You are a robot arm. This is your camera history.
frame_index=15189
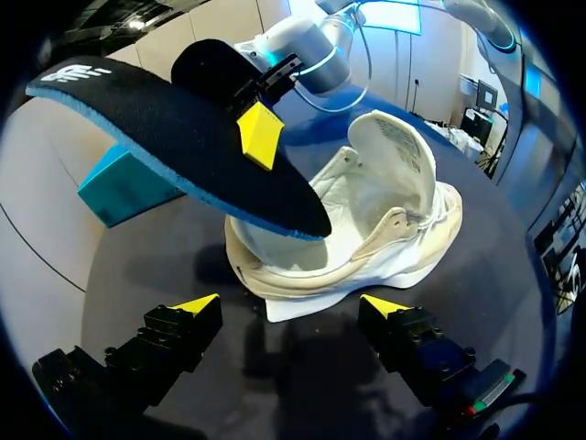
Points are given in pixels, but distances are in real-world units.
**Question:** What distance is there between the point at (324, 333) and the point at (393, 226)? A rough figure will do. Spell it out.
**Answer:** one hundred twenty-eight millimetres

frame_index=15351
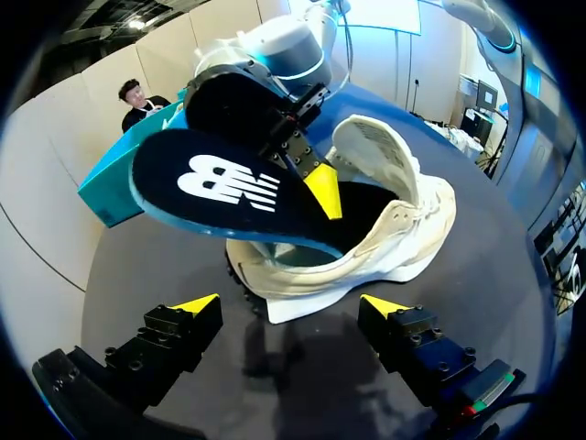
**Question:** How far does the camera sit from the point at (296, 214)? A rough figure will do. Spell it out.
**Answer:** one hundred eleven millimetres

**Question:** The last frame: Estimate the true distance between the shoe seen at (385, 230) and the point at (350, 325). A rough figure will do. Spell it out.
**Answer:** one hundred eleven millimetres

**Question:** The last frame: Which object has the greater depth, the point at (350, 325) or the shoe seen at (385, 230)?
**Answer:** the point at (350, 325)

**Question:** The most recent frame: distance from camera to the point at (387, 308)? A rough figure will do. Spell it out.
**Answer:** seventy-eight millimetres

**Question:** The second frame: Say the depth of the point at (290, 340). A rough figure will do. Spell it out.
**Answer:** one hundred seventy-two millimetres

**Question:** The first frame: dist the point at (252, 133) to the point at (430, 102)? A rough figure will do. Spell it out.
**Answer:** two thousand eight hundred thirty-six millimetres

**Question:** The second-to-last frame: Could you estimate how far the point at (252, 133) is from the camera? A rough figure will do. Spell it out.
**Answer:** ninety-seven millimetres

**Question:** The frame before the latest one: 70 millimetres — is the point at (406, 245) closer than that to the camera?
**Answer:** no

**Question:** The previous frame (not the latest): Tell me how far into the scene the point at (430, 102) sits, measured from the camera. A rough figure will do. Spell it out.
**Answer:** one thousand six hundred twenty-seven millimetres

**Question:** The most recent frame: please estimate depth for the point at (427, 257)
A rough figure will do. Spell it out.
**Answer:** one hundred seventy-four millimetres

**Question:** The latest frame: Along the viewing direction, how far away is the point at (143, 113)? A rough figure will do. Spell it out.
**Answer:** one thousand seventy-five millimetres

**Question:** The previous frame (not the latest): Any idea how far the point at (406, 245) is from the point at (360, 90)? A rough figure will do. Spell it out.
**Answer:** seven hundred ninety-eight millimetres

